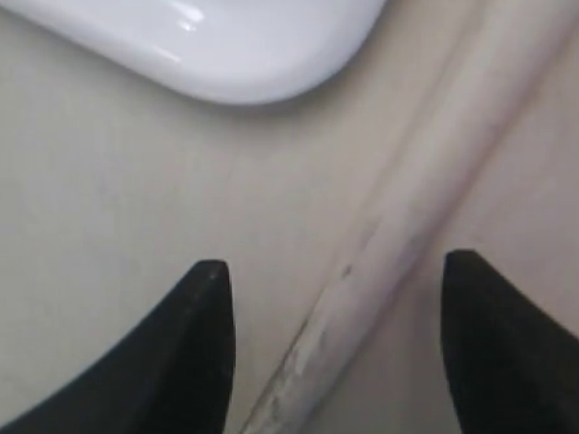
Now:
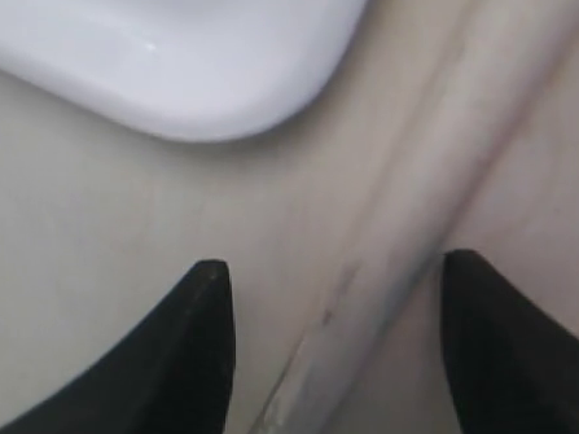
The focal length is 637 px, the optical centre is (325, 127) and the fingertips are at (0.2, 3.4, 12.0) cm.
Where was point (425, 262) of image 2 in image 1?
[440, 220]
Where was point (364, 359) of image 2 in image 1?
[379, 313]
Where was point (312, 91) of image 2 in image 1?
[340, 60]
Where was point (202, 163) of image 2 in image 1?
[234, 124]
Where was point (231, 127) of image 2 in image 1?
[263, 92]
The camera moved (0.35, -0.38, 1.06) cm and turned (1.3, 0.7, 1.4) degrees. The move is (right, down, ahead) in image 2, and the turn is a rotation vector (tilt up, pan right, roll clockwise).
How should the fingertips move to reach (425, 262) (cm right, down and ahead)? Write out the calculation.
Same point in image 1: (440, 220)
Lens distortion: small
Corrected for the turn = (440, 220) rotated by (-1.3, -0.7, -1.4) degrees = (435, 232)
Disparity in y = 232 - 262 = -30 px
Pixels from centre = 232 - 127 = 105 px
Depth = (focal length · move down - pixels from centre · move ahead) / disparity = (637 · (-0.38) - 105 · 1.06) / (-30) = (-242.06 - 111.3) / (-30) = -353.36 / (-30) = 11.8 cm
Right of the camera = (x - centre x) · depth / focal length = (425 - 325) · 11.8 / 637 = 1.9 cm
Down from the camera = (y - centre y) · depth / focal length = (262 - 127) · 11.8 / 637 = 2.5 cm
Offset = (right, down, depth) - fingertips = (1.9, 2.5, 11.8) - (0.2, 3.4, 12.0) = (1.7, -0.9, -0.2) cm
Between the fingers? yes
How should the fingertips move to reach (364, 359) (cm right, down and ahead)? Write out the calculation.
Same point in image 1: (379, 313)
Lens distortion: small
Corrected for the turn = (379, 313) rotated by (-1.3, -0.7, -1.4) degrees = (376, 327)
Disparity in y = 327 - 359 = -32 px
Pixels from centre = 327 - 127 = 200 px
Depth = (focal length · move down - pixels from centre · move ahead) / disparity = (637 · (-0.38) - 200 · 1.06) / (-32) = (-242.06 - 212) / (-32) = -454.06 / (-32) = 14.2 cm
Right of the camera = (x - centre x) · depth / focal length = (364 - 325) · 14.2 / 637 = 0.9 cm
Down from the camera = (y - centre y) · depth / focal length = (359 - 127) · 14.2 / 637 = 5.2 cm
Offset = (right, down, depth) - fingertips = (0.9, 5.2, 14.2) - (0.2, 3.4, 12.0) = (0.7, 1.8, 2.2) cm
Between the fingers? no
